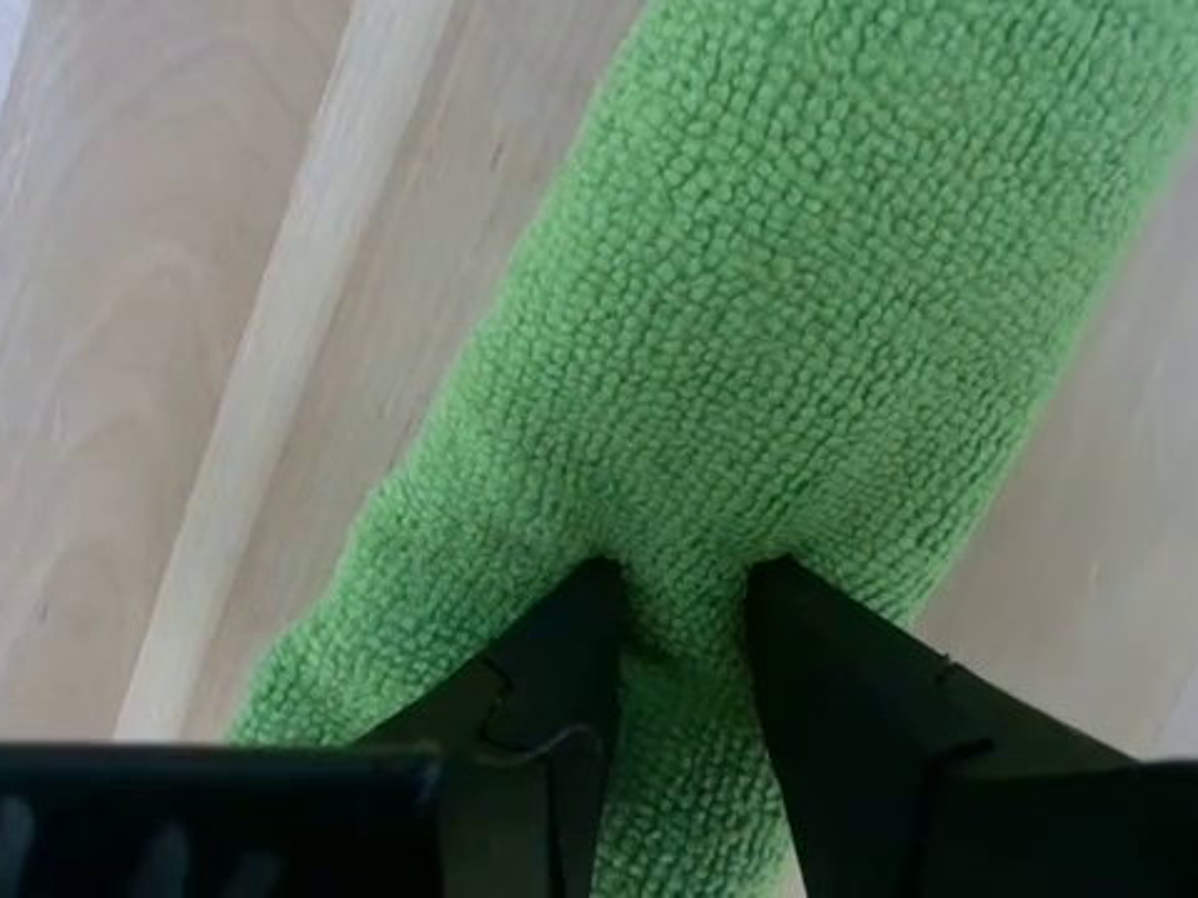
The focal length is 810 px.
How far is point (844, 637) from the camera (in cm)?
7.8
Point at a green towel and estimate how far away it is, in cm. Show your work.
Location: (754, 372)
Edge pixels: (519, 245), (984, 508)
Span in pixels = √((984 − 519)² + (508 − 245)²) = 534 px
Real span ≈ 6.3 cm
Distance from the camera = focal length × real span / span in pixels = 810 × 6.3 / 534 = 9.6 cm
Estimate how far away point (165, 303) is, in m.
0.11
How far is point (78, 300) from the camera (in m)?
0.11
